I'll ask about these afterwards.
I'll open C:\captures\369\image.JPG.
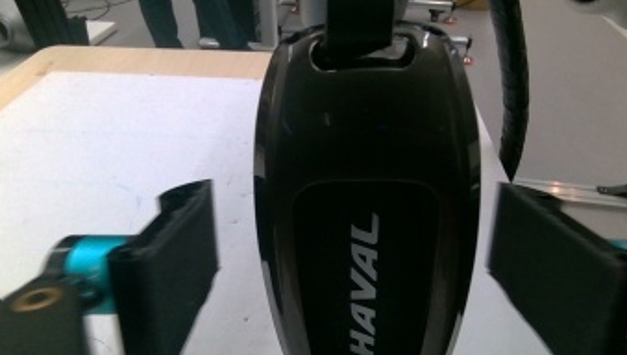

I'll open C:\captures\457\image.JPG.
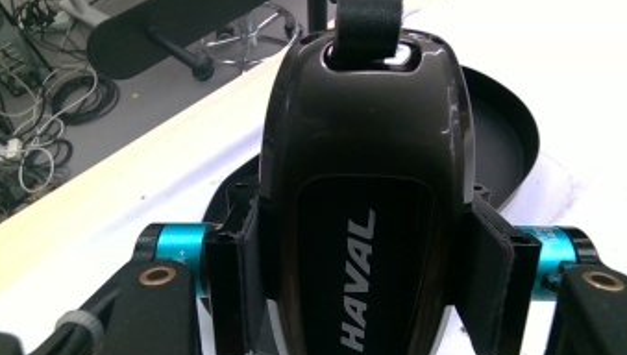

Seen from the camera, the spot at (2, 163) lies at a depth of 1196 mm.
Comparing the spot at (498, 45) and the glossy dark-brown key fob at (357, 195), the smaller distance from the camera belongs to the glossy dark-brown key fob at (357, 195).
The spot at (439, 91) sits 78 mm from the camera.
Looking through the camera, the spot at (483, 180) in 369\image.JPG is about 354 mm away.
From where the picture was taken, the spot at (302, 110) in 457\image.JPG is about 79 mm away.
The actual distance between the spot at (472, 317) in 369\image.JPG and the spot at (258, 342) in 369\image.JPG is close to 134 mm.
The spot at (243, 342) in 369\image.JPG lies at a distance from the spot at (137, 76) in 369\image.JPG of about 377 mm.
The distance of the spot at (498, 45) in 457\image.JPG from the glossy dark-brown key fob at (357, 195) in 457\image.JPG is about 414 mm.
